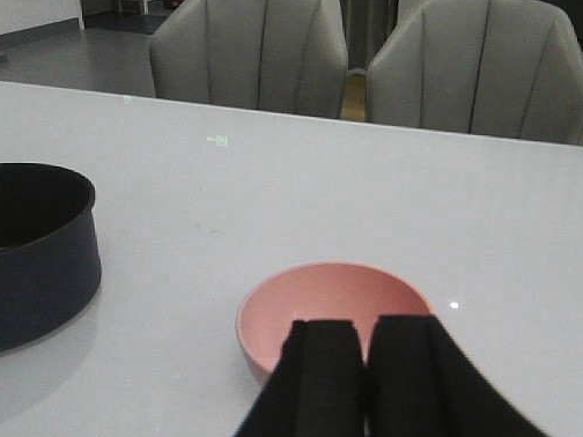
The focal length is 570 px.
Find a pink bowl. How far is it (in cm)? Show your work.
Location: (353, 293)
Edges: (237, 335), (415, 289)
Size in the image = √((415 - 237)² + (335 - 289)²) = 184 px
Actual size ≈ 13.4 cm
Distance = focal length · actual size / size in the image = 570 · 13.4 / 184 = 41.5 cm
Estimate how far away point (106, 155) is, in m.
0.762
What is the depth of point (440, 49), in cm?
130.7
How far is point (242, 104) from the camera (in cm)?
146.2
